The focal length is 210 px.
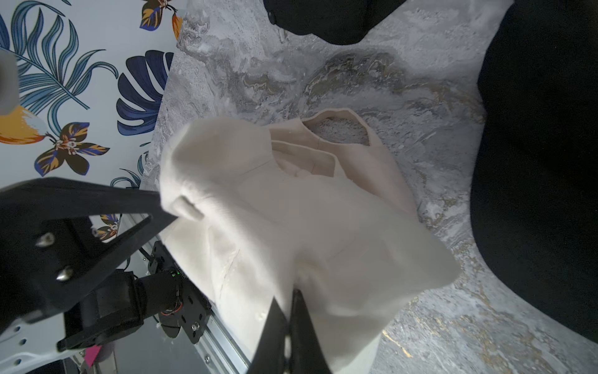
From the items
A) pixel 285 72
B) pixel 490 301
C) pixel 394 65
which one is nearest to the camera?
pixel 490 301

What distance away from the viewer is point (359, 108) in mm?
235

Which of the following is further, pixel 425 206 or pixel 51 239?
pixel 425 206

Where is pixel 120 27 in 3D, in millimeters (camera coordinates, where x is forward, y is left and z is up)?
(415, 337, 288)

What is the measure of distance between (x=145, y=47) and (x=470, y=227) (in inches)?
24.68

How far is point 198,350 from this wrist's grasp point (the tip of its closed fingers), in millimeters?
371

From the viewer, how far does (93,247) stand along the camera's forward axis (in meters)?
0.136

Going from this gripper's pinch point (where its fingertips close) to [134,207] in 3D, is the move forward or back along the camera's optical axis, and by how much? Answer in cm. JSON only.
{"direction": "forward", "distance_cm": 4.6}

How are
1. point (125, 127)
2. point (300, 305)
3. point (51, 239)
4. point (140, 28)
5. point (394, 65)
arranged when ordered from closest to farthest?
point (300, 305) → point (51, 239) → point (394, 65) → point (140, 28) → point (125, 127)

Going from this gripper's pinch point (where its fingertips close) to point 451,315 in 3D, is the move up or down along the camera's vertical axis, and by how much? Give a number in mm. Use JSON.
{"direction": "down", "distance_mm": 57}

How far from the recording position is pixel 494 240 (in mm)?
164

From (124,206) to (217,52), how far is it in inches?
12.92

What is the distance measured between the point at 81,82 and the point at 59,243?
0.447 meters

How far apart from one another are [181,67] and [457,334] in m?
0.562

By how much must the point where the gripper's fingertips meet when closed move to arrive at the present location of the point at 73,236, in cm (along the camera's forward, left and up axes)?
(3.3, 13.4, 2.0)

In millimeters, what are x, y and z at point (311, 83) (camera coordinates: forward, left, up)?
(268, -28, 118)

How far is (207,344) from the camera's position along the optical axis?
0.345 meters

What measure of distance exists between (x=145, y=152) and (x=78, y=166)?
0.427ft

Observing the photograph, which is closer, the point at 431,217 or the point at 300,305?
the point at 300,305

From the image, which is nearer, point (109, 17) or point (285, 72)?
point (285, 72)

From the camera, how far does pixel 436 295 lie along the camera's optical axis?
0.189 metres

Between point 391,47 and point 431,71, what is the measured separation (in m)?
0.049

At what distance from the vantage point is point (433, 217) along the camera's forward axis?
0.636 feet

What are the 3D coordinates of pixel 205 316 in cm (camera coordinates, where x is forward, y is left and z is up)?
(34.0, 13.7, -20.2)

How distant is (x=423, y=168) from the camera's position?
20.0cm

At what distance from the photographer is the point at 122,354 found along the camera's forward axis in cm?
49.3

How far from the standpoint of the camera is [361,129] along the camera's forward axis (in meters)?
0.231
